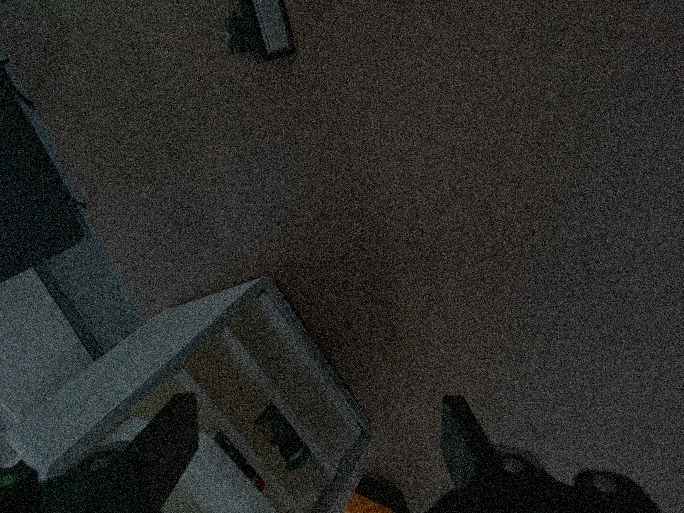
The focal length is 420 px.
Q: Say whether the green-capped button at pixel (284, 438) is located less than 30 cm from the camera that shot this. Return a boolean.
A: false
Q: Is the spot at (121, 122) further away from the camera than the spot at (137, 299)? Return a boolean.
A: false
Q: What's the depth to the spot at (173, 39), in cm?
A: About 40.8 cm from the camera.
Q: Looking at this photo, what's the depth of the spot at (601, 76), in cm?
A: The spot at (601, 76) sits about 24.0 cm away.
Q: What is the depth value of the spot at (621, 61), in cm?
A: Around 23.1 cm.
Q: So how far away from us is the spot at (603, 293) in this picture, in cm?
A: The spot at (603, 293) sits about 30.6 cm away.
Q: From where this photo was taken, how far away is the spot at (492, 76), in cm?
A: 27.2 cm from the camera.
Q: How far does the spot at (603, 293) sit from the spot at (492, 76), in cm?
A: Roughly 17.8 cm.
